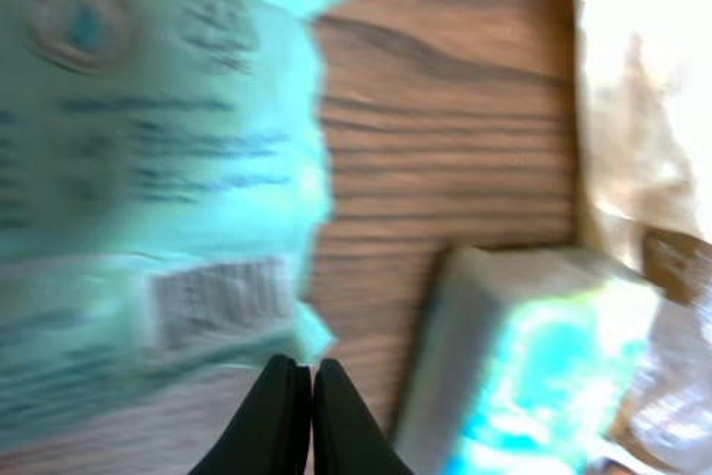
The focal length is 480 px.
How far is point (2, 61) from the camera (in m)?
0.08
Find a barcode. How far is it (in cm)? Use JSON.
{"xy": [221, 303], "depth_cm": 10.4}
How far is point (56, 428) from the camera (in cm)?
10.2
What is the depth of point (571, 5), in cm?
11.1
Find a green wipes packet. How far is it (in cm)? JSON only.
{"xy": [84, 187], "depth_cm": 8.6}
